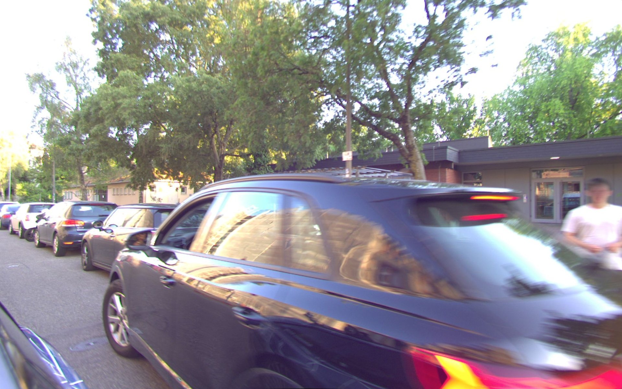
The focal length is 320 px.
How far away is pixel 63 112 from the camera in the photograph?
25.4m

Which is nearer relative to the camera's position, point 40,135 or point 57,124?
point 57,124

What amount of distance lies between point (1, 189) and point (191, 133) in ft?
229

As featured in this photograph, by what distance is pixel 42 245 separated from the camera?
10222mm

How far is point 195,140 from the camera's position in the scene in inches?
528

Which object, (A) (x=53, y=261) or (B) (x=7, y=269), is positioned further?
(A) (x=53, y=261)

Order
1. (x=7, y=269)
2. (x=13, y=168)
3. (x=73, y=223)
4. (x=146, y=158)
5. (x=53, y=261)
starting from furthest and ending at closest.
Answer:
(x=13, y=168), (x=146, y=158), (x=73, y=223), (x=53, y=261), (x=7, y=269)

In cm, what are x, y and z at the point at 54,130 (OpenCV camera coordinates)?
(-1920, -466, 2464)

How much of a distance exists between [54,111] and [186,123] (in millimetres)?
19429

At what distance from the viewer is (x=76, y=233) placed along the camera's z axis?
8439 mm

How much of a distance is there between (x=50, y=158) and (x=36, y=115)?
3685mm

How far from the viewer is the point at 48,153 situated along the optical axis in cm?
2518

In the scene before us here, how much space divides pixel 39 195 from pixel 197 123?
5670 cm

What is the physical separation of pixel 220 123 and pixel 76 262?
29.2 ft

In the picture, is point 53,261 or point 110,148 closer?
point 53,261

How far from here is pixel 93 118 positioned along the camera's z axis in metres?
15.8

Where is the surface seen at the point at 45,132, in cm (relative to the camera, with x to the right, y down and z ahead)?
(-2166, -496, 2688)

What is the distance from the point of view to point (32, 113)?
90.4 ft

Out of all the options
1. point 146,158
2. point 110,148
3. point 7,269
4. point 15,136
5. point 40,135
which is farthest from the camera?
point 15,136

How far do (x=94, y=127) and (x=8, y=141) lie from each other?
6161 centimetres

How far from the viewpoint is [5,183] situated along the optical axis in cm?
5877

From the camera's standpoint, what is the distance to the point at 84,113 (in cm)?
1469

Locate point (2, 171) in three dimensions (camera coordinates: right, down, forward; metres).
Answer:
(-53.57, -3.70, 56.93)
